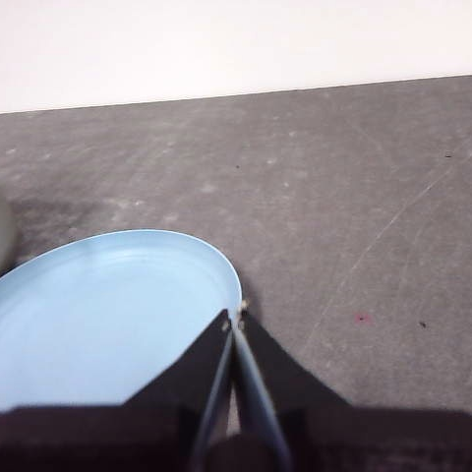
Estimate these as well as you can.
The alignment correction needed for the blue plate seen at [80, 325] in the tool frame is 109 millimetres to the left and 102 millimetres down.
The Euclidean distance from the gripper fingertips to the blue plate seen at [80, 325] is 215 millimetres.
